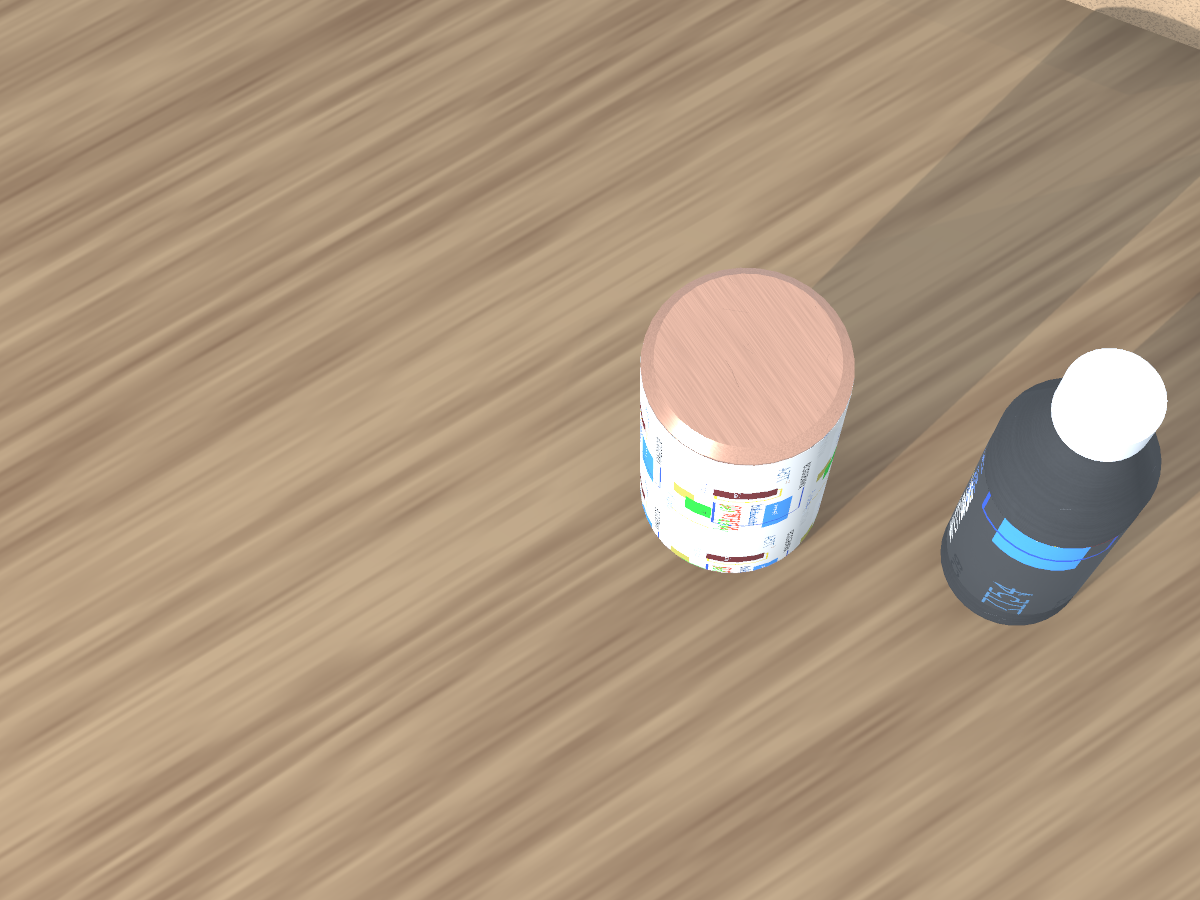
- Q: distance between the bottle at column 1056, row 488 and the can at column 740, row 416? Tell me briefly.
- Looks like 3.8 in.
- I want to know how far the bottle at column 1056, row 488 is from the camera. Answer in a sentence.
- The bottle at column 1056, row 488 sits about 21.6 in away.
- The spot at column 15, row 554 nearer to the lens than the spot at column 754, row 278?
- No.
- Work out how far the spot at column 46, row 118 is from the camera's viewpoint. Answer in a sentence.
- Its depth is about 29.1 in.
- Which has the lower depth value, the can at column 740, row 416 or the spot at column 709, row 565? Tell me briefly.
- the can at column 740, row 416
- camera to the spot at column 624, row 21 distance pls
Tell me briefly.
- Roughly 29.5 in from the viewpoint.
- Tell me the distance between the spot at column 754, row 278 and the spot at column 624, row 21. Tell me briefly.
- Around 8.6 in.
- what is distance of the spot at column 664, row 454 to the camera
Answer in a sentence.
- It's 22.9 in away.
